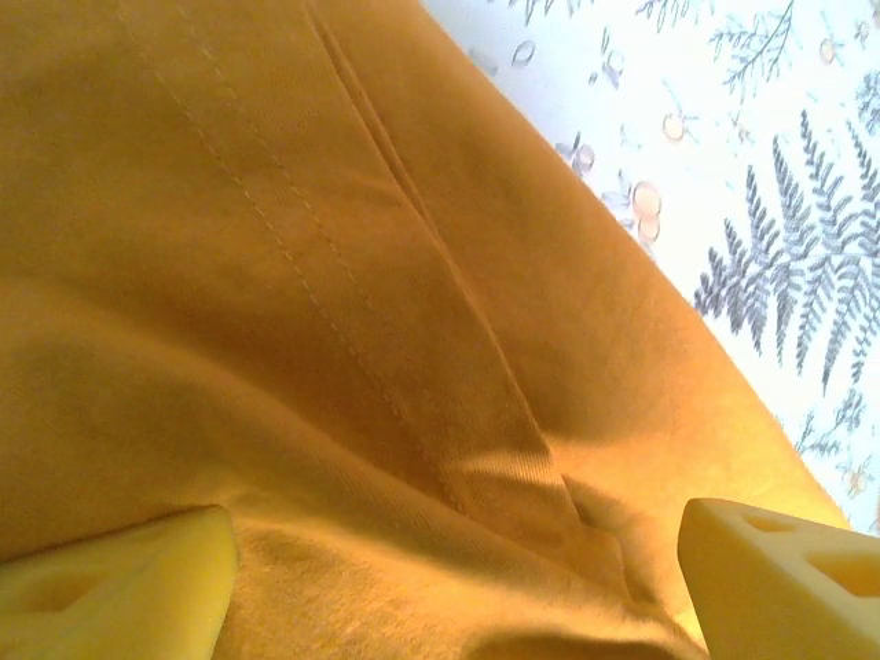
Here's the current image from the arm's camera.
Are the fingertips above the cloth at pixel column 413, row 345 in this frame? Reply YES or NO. NO
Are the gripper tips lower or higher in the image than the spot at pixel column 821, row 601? higher
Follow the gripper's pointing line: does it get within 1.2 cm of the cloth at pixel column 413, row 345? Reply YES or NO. NO
